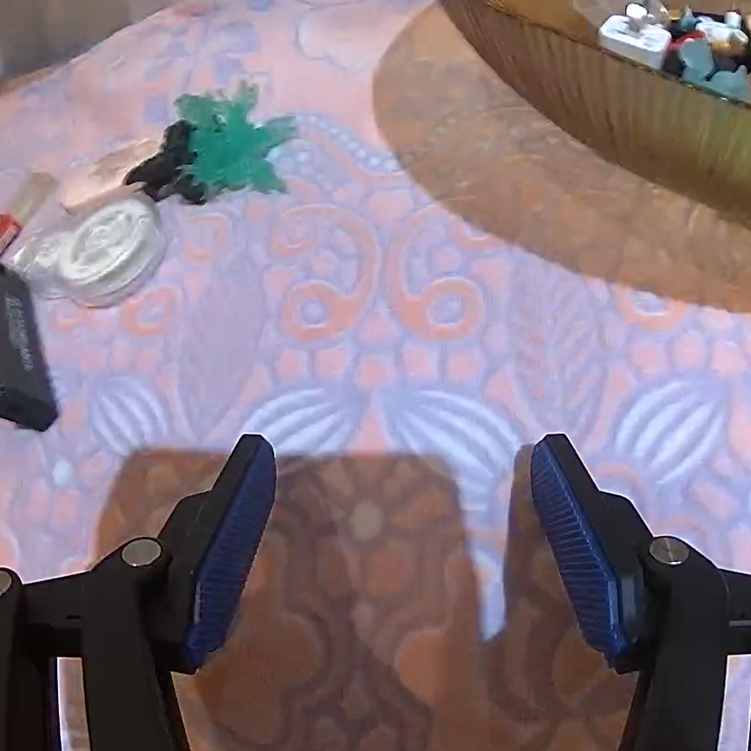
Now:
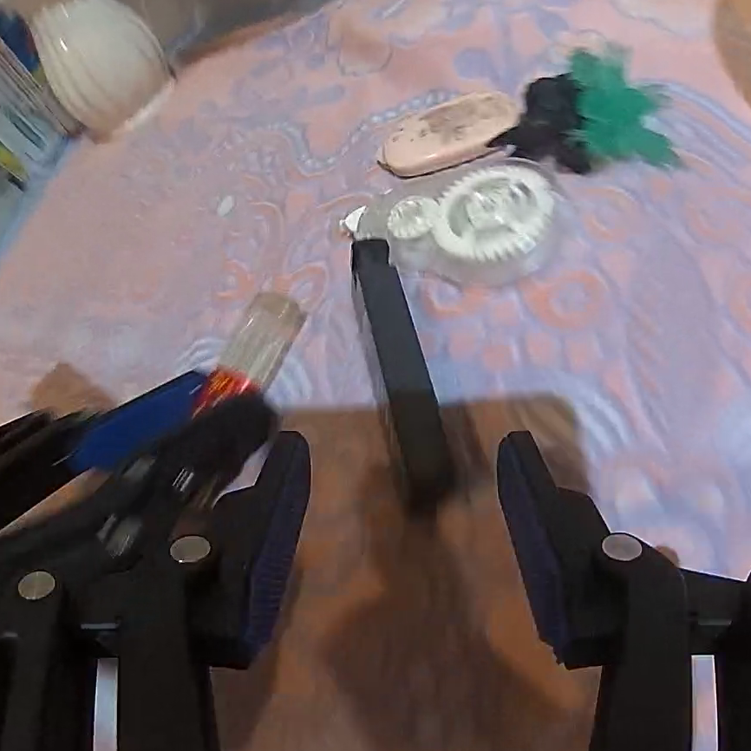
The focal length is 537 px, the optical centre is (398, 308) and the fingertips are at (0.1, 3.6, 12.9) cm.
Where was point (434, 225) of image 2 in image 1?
[62, 253]
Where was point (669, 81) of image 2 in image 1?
[308, 113]
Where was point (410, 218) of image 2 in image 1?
[51, 248]
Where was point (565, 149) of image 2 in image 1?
[181, 183]
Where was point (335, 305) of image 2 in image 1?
out of view
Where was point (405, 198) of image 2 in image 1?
[56, 232]
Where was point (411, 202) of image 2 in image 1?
[56, 235]
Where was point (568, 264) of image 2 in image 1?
[158, 283]
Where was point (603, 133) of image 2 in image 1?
[210, 167]
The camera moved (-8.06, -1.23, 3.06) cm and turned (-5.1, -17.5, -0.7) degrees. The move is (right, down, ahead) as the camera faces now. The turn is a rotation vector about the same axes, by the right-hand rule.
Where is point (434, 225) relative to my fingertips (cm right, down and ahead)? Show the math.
Same point in image 1: (62, 253)
Lens distortion: too large to triangulate
Depth ≈ 17.2 cm
Right of the camera = (x - centre x) * depth / focal length = (434 - 398) * 17.2 / 537 = 1.2 cm
Down from the camera = (y - centre y) * depth / focal length = (225 - 308) * 17.2 / 537 = -2.7 cm
Offset = (right, down, depth) - fingertips = (1.2, -2.7, 17.2) - (0.1, 3.6, 12.9) = (1.1, -6.3, 4.3) cm
Between the fingers? no
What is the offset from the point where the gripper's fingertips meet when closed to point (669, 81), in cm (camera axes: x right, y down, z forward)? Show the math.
Same point in image 1: (308, 113)
Lens distortion: too large to triangulate
Depth ≈ 18.6 cm
Right of the camera ≈ 11.2 cm
Down from the camera ≈ -9.4 cm
Offset = (right, down, depth) - fingertips = (11.2, -9.4, 18.6) - (0.1, 3.6, 12.9) = (11.1, -13.0, 5.7) cm
Between the fingers? no
